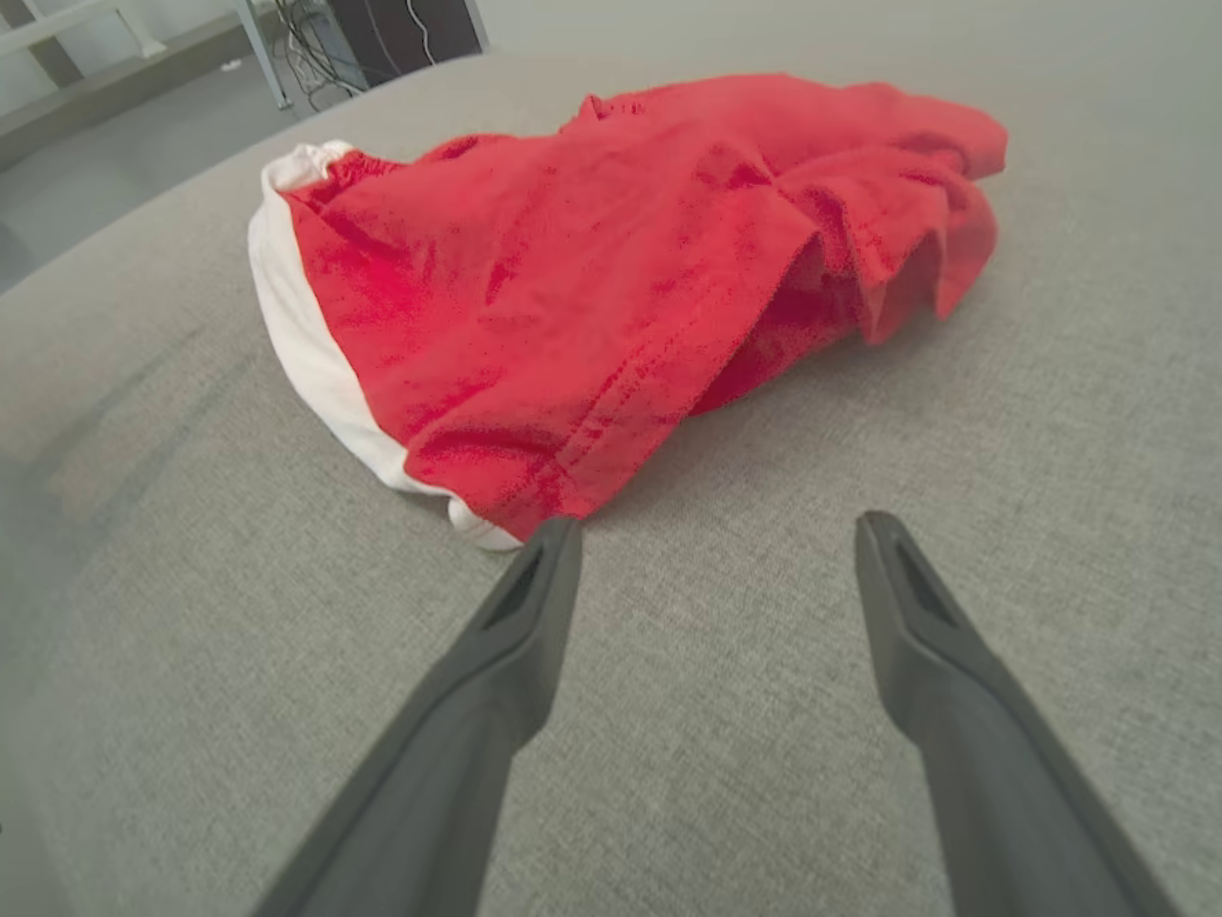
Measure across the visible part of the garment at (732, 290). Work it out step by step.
True span ≈ 22.9 cm
Endpoints: (284, 367), (991, 246)
Span in pixels = √((991 − 284)² + (367 − 246)²) = 717 px
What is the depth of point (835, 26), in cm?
64.4
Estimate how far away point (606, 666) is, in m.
0.163
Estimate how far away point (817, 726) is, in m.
0.145
